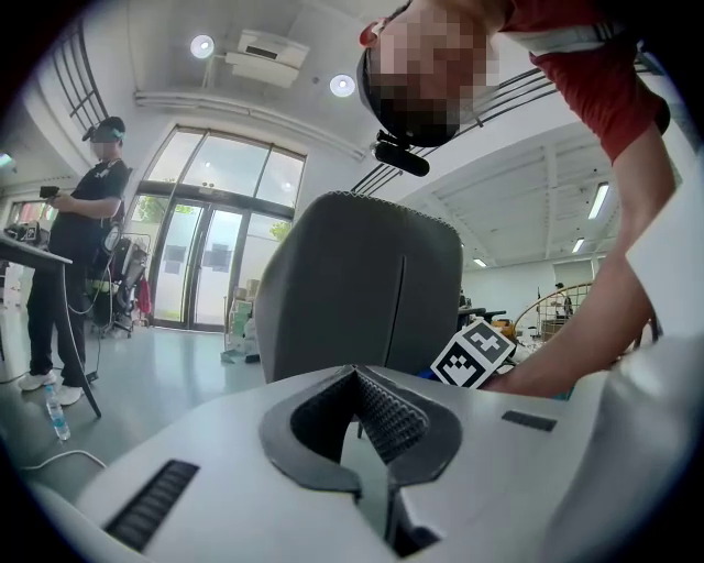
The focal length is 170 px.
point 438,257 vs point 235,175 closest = point 438,257
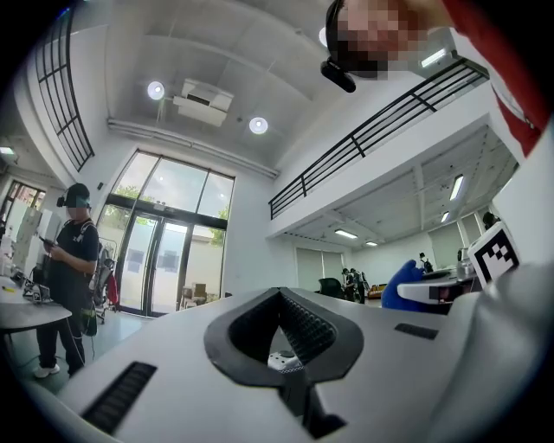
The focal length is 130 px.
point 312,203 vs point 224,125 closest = point 312,203
